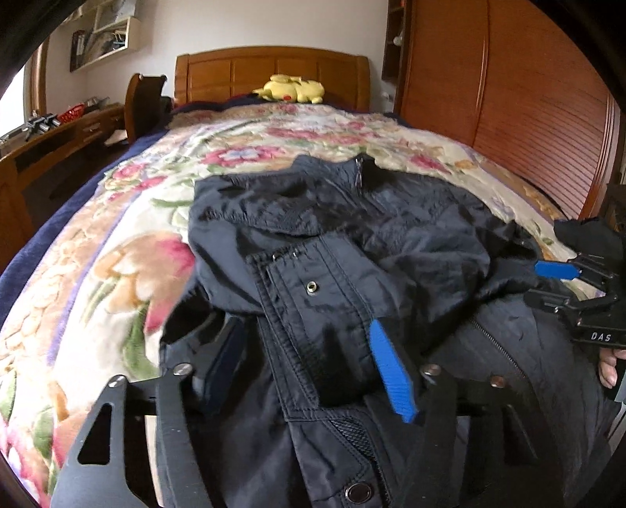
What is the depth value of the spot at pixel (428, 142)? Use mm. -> Maybe 746 millimetres.
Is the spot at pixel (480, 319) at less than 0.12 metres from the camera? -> no
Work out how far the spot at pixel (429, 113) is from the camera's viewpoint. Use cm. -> About 106.8 centimetres.
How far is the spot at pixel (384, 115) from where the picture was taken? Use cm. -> I'd say 135.7 centimetres.
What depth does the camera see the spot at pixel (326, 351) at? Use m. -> Roughly 0.131 metres from the viewpoint.
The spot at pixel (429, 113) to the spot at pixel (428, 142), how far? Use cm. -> I get 58.1 centimetres.
